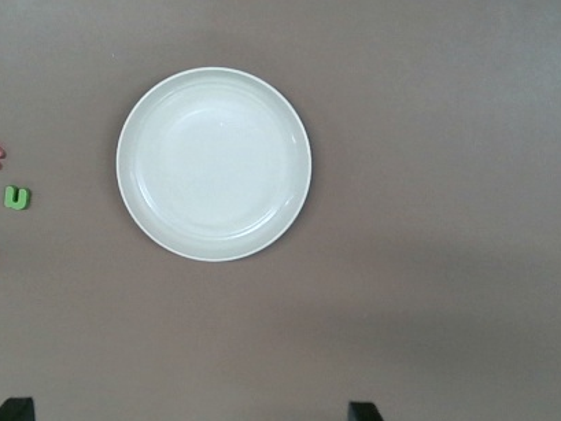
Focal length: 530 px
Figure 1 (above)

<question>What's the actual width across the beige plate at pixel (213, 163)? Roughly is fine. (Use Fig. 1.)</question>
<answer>8 in</answer>
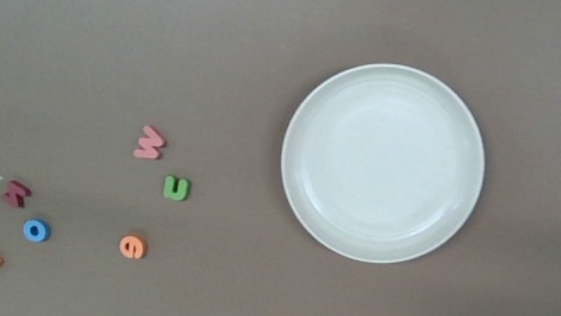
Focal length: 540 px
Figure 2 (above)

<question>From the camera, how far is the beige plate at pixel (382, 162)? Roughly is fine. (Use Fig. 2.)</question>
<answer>22 in</answer>
